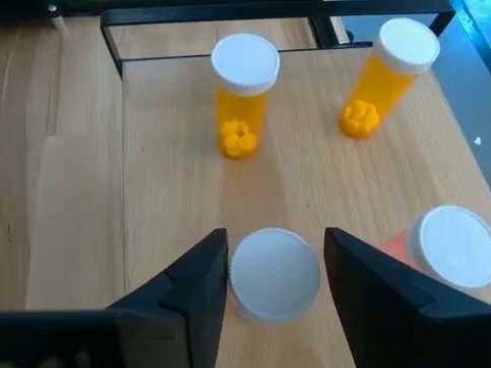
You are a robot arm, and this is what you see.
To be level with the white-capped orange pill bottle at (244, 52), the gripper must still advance 4.0 cm.
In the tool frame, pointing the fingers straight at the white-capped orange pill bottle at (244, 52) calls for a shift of 1.2 cm left and 5.8 cm up.
